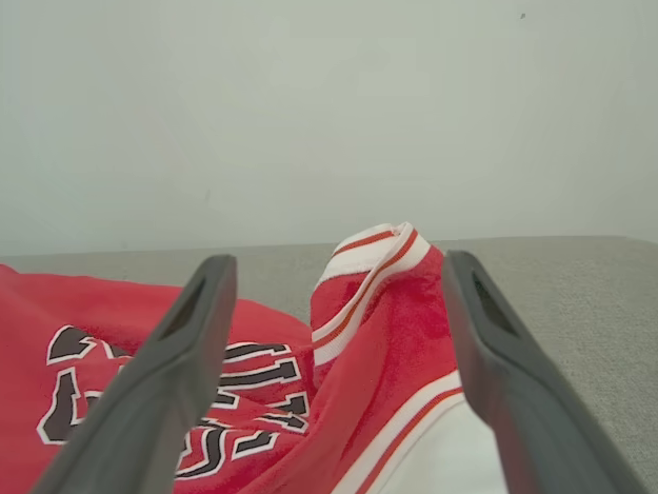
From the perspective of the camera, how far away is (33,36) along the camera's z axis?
0.593m

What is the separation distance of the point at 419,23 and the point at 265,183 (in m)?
0.259

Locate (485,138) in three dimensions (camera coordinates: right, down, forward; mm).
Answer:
(191, -132, 618)

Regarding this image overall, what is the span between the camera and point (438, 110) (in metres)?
0.608

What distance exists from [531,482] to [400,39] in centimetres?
57.9

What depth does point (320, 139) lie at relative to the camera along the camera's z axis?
62.7 centimetres

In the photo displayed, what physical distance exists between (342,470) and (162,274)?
27.0cm

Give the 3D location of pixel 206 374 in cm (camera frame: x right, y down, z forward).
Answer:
(-2.1, 2.2, 9.1)

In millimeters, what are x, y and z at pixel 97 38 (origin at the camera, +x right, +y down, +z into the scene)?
(-258, -233, 591)

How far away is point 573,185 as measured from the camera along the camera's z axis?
0.636 m

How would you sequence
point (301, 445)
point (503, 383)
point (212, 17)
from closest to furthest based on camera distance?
point (503, 383)
point (301, 445)
point (212, 17)

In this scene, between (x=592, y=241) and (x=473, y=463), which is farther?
(x=592, y=241)

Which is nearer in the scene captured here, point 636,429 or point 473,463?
point 473,463

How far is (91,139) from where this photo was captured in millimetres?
638

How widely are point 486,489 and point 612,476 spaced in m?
0.182

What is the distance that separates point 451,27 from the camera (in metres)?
0.571

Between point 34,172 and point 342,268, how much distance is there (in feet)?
1.839

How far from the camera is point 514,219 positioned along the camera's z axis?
657mm

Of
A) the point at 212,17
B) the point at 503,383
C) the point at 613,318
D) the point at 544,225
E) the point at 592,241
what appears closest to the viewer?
the point at 503,383

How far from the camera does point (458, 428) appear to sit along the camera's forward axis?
23.0cm

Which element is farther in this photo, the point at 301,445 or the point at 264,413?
the point at 264,413

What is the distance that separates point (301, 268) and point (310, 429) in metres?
0.233

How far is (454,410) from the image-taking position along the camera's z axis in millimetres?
233
